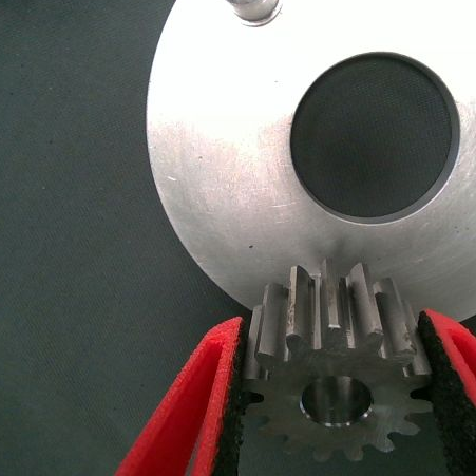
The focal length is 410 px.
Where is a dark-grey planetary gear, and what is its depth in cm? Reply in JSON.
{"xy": [337, 360], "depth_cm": 8.0}
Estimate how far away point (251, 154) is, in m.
0.123
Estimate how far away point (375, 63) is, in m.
0.118
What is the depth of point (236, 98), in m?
0.118
